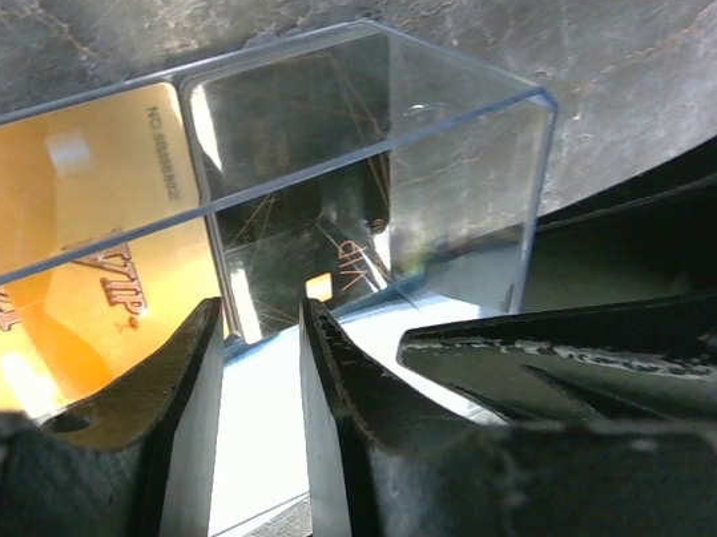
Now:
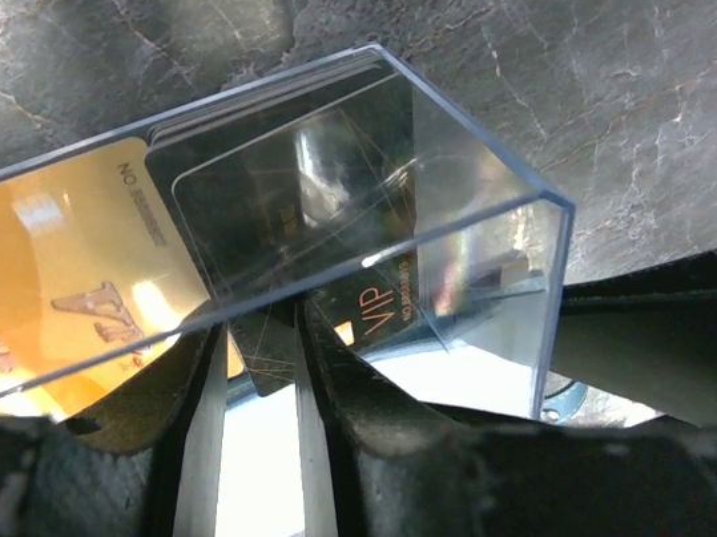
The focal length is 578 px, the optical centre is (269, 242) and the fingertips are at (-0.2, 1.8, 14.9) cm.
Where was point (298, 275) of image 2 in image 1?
[290, 224]
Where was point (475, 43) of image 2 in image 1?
[442, 30]
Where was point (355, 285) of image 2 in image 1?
[335, 234]
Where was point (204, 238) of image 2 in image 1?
[216, 182]
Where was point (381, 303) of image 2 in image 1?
[356, 259]
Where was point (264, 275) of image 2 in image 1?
[264, 222]
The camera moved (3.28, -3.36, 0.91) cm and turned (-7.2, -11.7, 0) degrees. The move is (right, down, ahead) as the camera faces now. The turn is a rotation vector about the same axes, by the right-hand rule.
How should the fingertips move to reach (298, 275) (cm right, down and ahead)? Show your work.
Match in image 1: (290, 224)
Lens distortion: small
Corrected for the turn = (290, 224) rotated by (7.2, 11.7, 0) degrees = (412, 149)
Parallax in y = 149 − 275 = -126 px
Pixels from centre = 149 − 242 = -93 px
Depth = (focal length × move down − pixels from centre × move ahead) ÷ parallax = (578 × (-3.36) − (-93) × 0.91) ÷ (-126) = (-1942.08 − (-84.63)) ÷ (-126) = -1857.45 ÷ (-126) = 14.7 cm
Right of the camera = (x − centre x) × depth ÷ focal length = (298 − 269) × 14.7 ÷ 578 = 0.7 cm
Down from the camera = (y − centre y) × depth ÷ focal length = (275 − 242) × 14.7 ÷ 578 = 0.8 cm
Offset = (right, down, depth) − fingertips = (0.7, 0.8, 14.7) − (-0.2, 1.8, 14.9) = (0.9, -1.0, -0.2) cm
Is that point where the fingertips would close? maybe
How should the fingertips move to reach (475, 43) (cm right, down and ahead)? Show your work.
Match in image 1: (442, 30)
Lens distortion: small
Corrected for the turn = (442, 30) rotated by (7.2, 11.7, 0) degrees = (597, -82)
Parallax in y = -82 − 43 = -125 px
Pixels from centre = -82 − 242 = -324 px
Depth = (focal length × move down − pixels from centre × move ahead) ÷ parallax = (578 × (-3.36) − (-324) × 0.91) ÷ (-125) = (-1942.08 − (-294.84)) ÷ (-125) = -1647.24 ÷ (-125) = 13.2 cm
Right of the camera = (x − centre x) × depth ÷ focal length = (475 − 269) × 13.2 ÷ 578 = 4.7 cm
Down from the camera = (y − centre y) × depth ÷ focal length = (43 − 242) × 13.2 ÷ 578 = -4.5 cm
Offset = (right, down, depth) − fingertips = (4.7, -4.5, 13.2) − (-0.2, 1.8, 14.9) = (4.9, -6.3, -1.7) cm
Is that point where the fingertips would close? no
